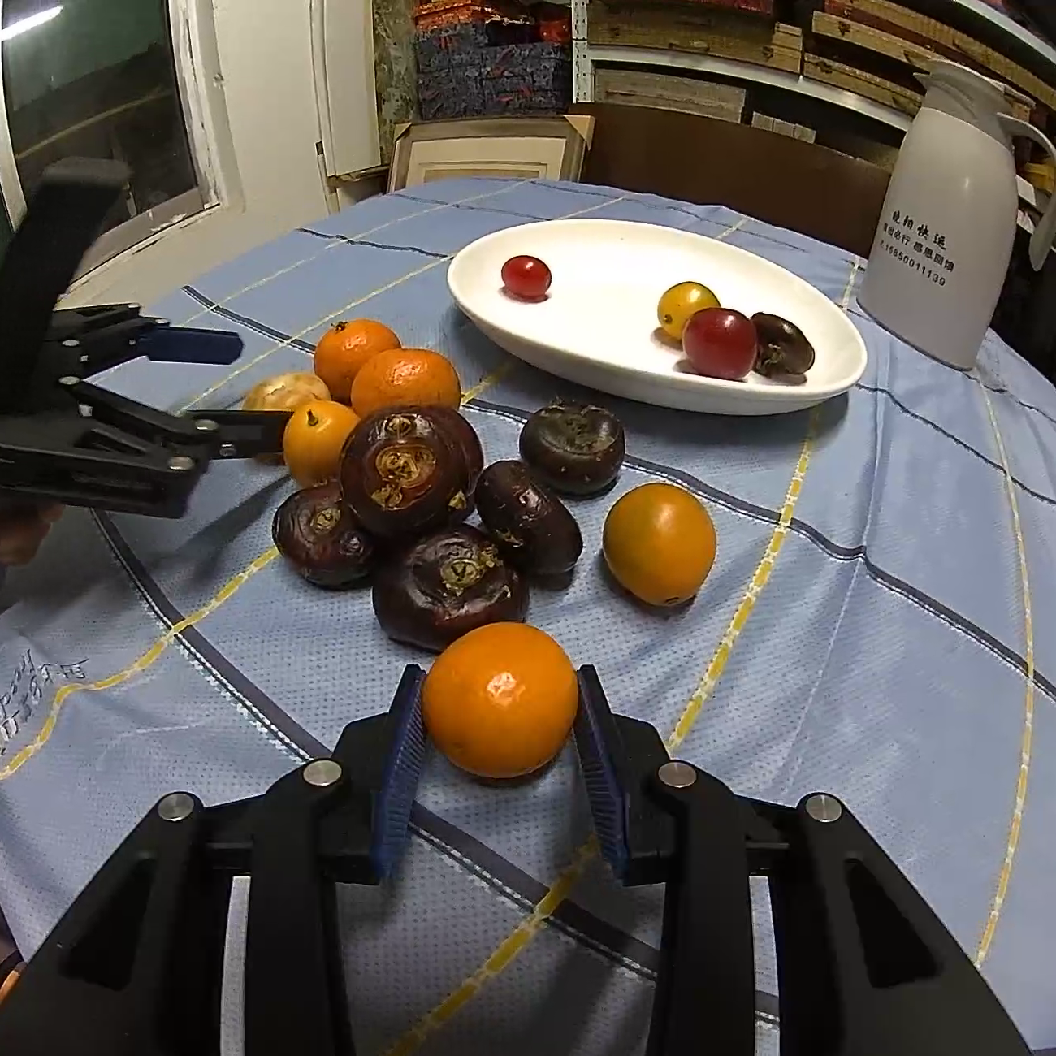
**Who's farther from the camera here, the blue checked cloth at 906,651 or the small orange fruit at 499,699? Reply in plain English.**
Of the blue checked cloth at 906,651 and the small orange fruit at 499,699, the one sitting further away is the blue checked cloth.

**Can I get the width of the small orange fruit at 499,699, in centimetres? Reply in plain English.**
A grasp on the small orange fruit at 499,699 requires a jaw opening of about 3.5 centimetres.

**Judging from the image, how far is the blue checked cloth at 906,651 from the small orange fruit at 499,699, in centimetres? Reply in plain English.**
The blue checked cloth at 906,651 and the small orange fruit at 499,699 sit about 15.6 centimetres from each other.

